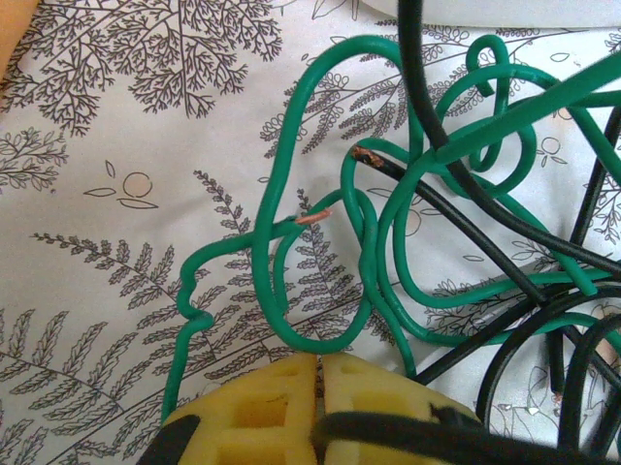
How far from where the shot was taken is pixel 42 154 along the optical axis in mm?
99

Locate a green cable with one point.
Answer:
(274,197)

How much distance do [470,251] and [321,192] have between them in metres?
0.04

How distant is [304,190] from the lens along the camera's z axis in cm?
10.4

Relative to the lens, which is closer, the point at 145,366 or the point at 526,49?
the point at 145,366

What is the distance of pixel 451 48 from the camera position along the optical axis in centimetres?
11.5

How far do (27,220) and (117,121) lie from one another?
0.03 meters

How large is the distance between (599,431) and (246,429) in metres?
0.10

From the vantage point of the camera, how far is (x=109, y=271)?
9.6 cm

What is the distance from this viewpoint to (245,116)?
0.347ft

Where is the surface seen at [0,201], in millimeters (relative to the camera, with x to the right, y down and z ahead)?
(-80, -8, 96)

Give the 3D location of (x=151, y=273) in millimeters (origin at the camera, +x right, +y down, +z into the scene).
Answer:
(-41, 10, 96)

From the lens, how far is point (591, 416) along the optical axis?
0.10 m

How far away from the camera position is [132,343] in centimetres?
9.3

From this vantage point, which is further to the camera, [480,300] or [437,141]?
[480,300]

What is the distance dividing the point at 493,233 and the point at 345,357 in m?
0.06

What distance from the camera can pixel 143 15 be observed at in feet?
0.35

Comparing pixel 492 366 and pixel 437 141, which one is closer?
pixel 437 141
